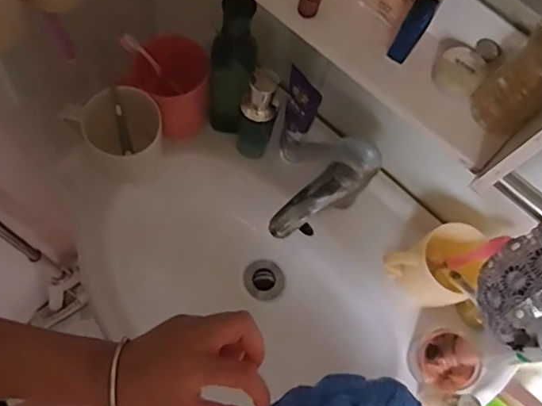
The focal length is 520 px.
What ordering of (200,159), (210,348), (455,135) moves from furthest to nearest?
(200,159), (455,135), (210,348)

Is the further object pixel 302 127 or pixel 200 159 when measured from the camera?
pixel 200 159

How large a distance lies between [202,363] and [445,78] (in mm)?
311

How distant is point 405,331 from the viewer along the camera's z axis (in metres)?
0.669

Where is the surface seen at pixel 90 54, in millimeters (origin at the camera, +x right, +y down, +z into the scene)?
(-294, -239, 833)

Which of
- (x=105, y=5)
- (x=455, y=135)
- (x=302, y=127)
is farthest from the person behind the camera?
(x=105, y=5)

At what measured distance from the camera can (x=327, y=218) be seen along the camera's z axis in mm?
757

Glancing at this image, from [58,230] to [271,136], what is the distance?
0.636m

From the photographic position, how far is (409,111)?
480 mm

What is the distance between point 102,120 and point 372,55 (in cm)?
31.3

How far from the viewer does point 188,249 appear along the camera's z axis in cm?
74.2

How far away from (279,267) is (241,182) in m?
0.142

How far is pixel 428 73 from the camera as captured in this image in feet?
1.544

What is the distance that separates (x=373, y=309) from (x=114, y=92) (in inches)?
16.91

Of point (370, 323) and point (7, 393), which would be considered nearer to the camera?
point (7, 393)

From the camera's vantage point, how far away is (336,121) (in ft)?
2.200

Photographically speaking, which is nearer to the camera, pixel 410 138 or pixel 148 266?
pixel 410 138

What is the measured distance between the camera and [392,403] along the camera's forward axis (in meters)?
0.404

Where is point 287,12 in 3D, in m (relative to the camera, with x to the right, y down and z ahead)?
(0.014, -0.182, 0.511)

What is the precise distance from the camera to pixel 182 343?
14.89 inches

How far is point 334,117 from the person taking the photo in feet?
2.197

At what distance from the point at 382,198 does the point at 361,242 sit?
0.067m

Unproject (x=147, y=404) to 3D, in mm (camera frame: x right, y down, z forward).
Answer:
(-92, 149, 377)
